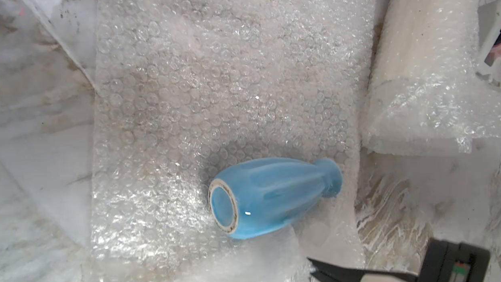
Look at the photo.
Measured across, the light blue vase comes to 0.05 meters.
As for the bubble wrap sheet at x=234, y=43 and the light blue vase, the farther away is the bubble wrap sheet.
